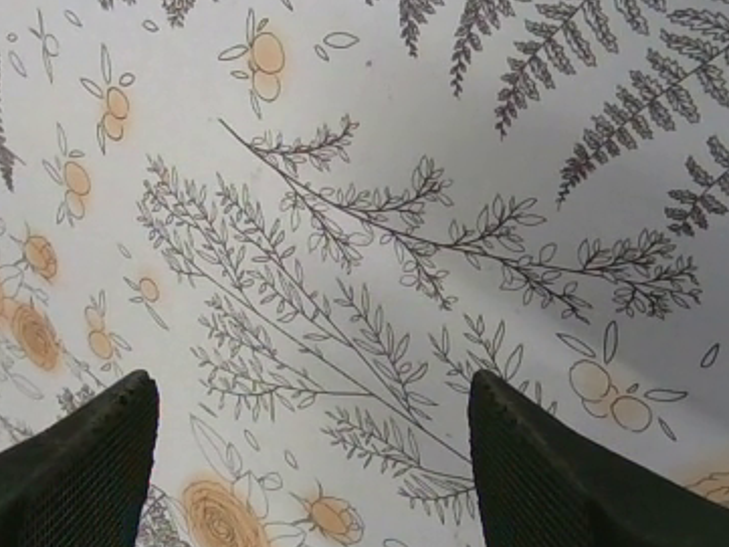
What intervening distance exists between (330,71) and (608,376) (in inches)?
3.56

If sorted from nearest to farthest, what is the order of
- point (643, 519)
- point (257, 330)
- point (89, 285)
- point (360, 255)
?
point (643, 519)
point (360, 255)
point (257, 330)
point (89, 285)

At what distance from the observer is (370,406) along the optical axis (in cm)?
21.0

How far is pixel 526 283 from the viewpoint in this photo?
0.172 meters

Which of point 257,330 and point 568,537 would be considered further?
point 257,330

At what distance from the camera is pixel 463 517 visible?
0.672 feet

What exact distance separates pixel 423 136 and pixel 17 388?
0.765ft

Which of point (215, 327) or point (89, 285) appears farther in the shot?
point (89, 285)

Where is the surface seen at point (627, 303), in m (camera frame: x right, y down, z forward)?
(0.052, 0.006, 0.160)

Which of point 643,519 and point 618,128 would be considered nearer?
point 643,519

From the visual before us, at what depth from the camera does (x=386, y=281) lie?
0.633ft

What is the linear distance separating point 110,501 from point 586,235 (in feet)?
0.336

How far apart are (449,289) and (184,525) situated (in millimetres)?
159

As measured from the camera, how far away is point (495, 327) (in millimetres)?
180

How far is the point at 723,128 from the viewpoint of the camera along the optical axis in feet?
0.457

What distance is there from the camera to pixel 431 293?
0.187 m

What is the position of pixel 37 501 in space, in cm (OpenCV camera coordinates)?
(-3.6, 2.5, 8.5)

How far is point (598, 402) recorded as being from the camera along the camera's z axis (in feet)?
0.562

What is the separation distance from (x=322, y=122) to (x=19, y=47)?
0.393 ft

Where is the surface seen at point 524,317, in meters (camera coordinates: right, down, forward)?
(0.034, 0.010, 0.175)

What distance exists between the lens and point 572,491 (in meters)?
0.090

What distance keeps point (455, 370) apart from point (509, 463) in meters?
0.074

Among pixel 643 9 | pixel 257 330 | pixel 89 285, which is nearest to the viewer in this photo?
pixel 643 9
